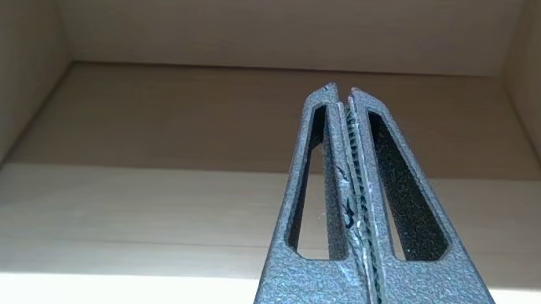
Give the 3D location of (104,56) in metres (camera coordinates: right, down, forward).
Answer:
(-0.441, -0.257, 1.382)

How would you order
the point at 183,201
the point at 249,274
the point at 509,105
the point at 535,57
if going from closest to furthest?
the point at 249,274, the point at 183,201, the point at 535,57, the point at 509,105

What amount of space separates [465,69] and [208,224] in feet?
2.589

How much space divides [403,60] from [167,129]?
62.5 cm

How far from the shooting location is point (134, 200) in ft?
3.423

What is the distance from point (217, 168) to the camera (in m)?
1.103

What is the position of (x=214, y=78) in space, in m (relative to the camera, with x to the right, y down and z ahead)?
(-0.142, -0.191, 1.336)

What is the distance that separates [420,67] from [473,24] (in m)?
0.172

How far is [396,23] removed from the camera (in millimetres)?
1235

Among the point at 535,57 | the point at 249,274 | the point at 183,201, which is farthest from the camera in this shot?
the point at 535,57

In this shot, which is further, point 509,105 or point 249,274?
point 509,105

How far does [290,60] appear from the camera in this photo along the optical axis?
1336 millimetres

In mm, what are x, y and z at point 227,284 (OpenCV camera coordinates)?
(-72, 229, 902)

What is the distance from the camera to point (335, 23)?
4.105 feet

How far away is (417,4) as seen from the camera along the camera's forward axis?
3.917ft

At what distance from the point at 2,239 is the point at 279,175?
21.05 inches

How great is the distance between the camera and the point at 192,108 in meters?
1.251

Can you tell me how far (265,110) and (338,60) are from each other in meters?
0.249

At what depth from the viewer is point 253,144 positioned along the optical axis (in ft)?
3.782

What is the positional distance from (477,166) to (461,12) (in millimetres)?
393

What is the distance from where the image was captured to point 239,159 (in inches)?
44.12

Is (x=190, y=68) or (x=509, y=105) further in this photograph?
(x=190, y=68)

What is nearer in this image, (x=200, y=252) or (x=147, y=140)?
(x=200, y=252)
